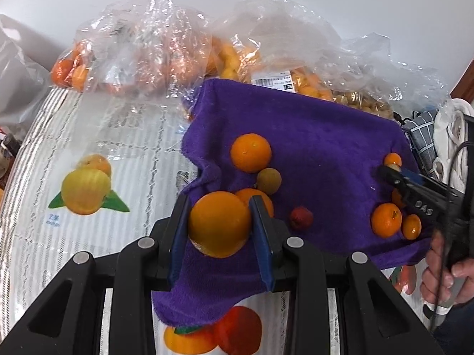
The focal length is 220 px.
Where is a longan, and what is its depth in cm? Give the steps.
Pixel: (268, 181)
Endpoints: (257, 173), (279, 187)
Size in pixels = √((279 - 257)² + (187 - 173)²) = 26 px
True size ≈ 2.5 cm
Distance from the camera = focal length × true size / size in pixels = 220 × 2.5 / 26 = 21.2 cm
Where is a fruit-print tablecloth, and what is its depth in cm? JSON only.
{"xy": [88, 191], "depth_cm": 18.1}
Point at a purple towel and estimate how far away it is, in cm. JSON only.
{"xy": [312, 127], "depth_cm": 27.4}
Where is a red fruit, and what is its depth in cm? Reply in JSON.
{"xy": [301, 218], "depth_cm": 18.2}
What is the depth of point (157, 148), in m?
0.222
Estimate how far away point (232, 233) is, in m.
0.099
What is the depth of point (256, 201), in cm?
10.7
